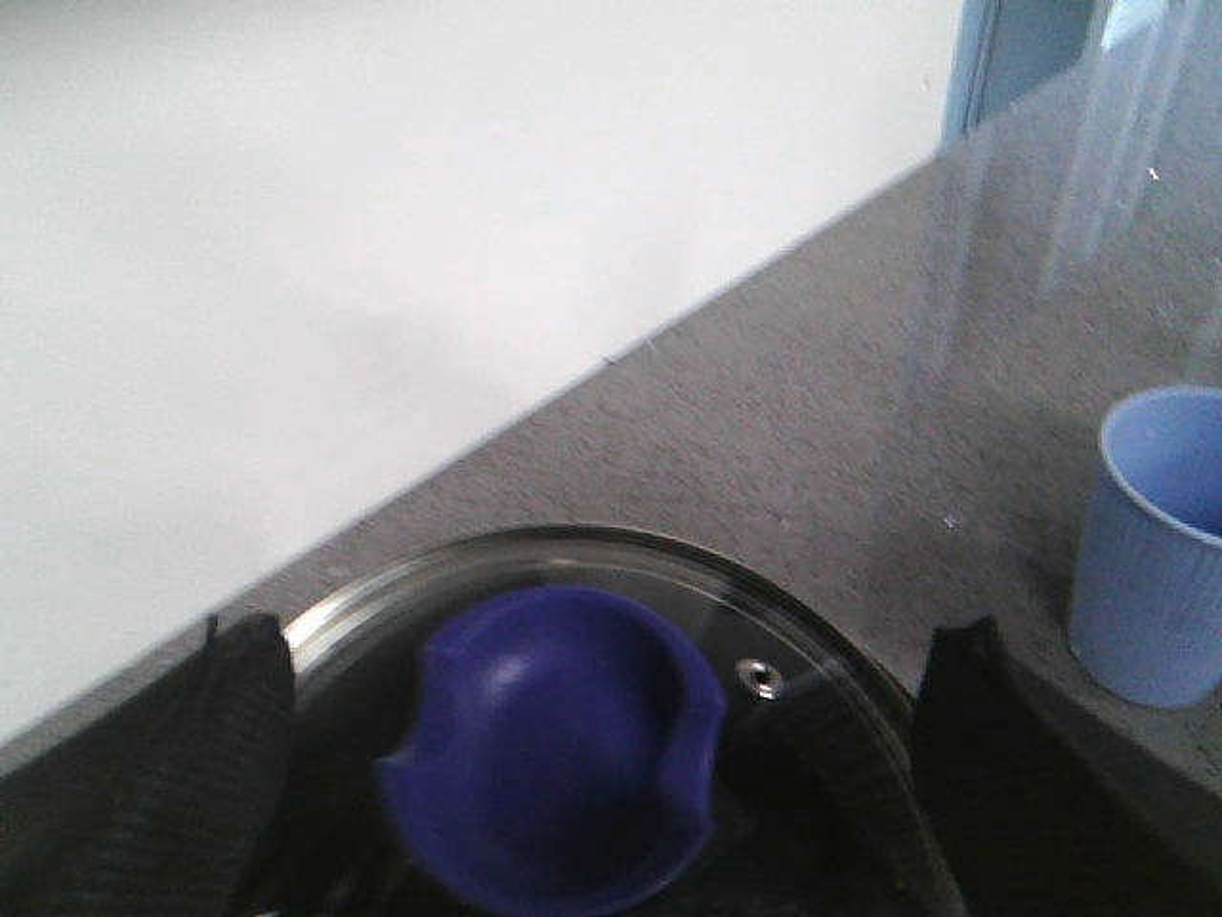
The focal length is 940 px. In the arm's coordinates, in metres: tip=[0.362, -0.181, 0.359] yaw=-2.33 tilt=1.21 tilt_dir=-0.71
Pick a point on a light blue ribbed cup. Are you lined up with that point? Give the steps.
Light blue ribbed cup: pixel (1148, 587)
Spot straight below the gripper: (635, 864)
Offset right in the picture: about 0.166 m
Offset up in the picture: about 0.136 m
Picture right, in the arm's axes = (cos(yaw), sin(yaw)) = (cos(-2.33), sin(-2.33)) = (-0.688, -0.725)
Picture up, in the arm's axes = (-sin(yaw), cos(yaw)) = (0.725, -0.688)
Move = offset right * picture right + offset up * picture up = 0.166 * (-0.688, -0.725) + 0.136 * (0.725, -0.688) = (-0.016, -0.214) m
Goal = tip + move = (0.362, -0.181) + (-0.016, -0.214) = (0.346, -0.395) m
Length of the move = sqrt((-0.016)^2 + (-0.214)^2) = 0.215 m
Lined up (within 0.02 m)? 0.215 >= 0.02, so no
